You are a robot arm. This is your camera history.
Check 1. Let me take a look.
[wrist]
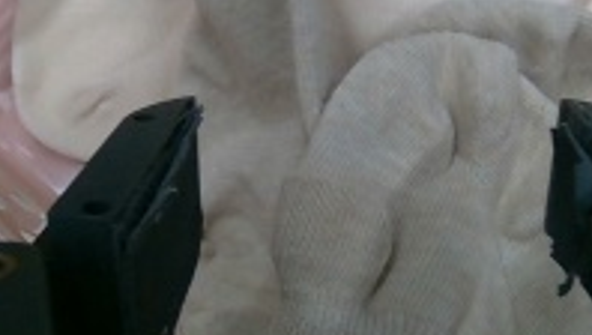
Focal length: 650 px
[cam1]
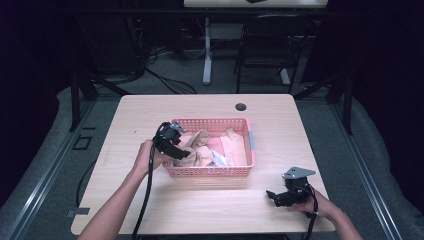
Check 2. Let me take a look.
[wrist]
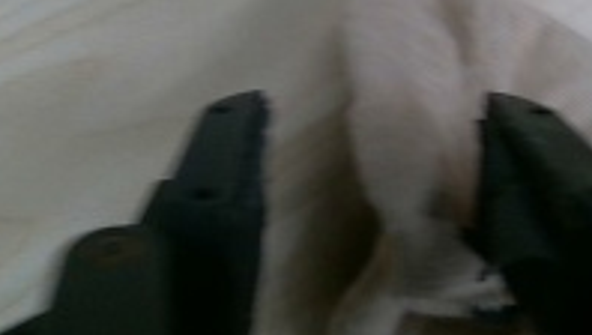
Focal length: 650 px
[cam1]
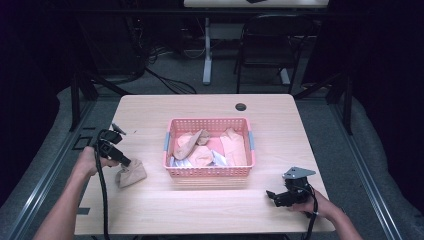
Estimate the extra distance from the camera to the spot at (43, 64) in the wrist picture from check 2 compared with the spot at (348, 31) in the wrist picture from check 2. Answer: approx. 1.0 inches
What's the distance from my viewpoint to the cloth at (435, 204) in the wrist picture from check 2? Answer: approx. 4.0 inches
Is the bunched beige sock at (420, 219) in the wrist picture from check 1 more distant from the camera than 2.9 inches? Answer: yes
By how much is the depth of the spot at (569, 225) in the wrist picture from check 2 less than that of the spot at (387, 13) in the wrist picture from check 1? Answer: 3.3 inches
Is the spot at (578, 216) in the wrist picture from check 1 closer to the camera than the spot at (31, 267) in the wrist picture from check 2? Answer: yes
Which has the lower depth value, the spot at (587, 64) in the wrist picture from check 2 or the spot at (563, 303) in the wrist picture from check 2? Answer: the spot at (563, 303) in the wrist picture from check 2
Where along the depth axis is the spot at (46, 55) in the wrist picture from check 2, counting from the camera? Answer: approx. 5.3 inches
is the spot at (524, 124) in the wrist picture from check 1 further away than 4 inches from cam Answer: yes
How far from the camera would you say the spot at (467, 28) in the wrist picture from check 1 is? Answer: approx. 5.3 inches
